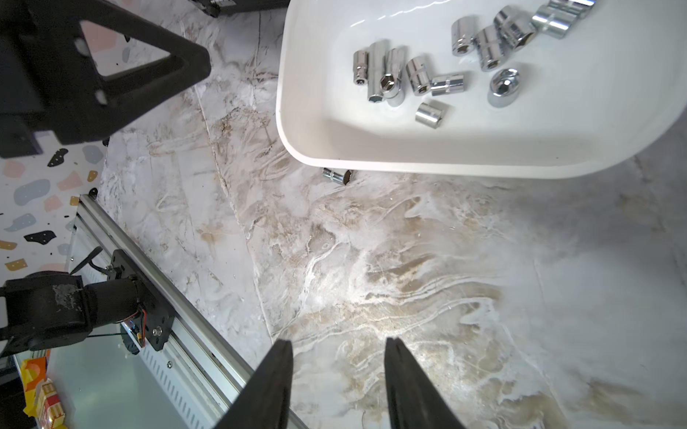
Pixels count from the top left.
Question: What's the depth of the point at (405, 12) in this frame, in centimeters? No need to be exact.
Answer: 23 cm

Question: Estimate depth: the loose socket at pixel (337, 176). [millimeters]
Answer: 248 mm

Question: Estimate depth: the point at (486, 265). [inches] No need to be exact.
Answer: 8 in

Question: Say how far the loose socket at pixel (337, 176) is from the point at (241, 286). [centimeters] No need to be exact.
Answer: 19 cm

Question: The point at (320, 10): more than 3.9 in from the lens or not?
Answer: Yes

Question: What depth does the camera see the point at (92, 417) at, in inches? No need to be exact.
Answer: 19 in

